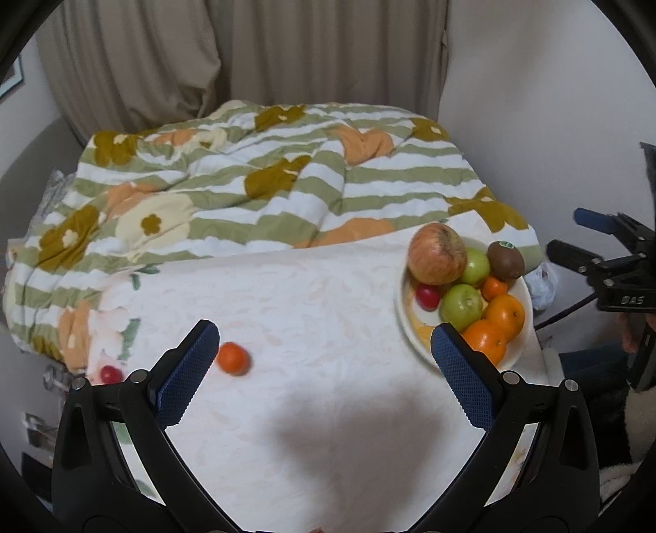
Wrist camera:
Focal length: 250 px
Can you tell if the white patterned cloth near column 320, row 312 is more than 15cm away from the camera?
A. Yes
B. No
A
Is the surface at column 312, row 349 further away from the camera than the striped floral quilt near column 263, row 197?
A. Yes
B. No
B
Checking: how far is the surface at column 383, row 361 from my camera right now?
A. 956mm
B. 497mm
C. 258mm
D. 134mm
C
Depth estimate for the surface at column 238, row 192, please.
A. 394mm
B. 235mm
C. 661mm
C
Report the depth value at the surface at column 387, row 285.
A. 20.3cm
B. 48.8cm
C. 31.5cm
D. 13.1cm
C
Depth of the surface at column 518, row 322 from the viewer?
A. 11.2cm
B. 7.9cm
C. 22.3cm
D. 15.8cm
C
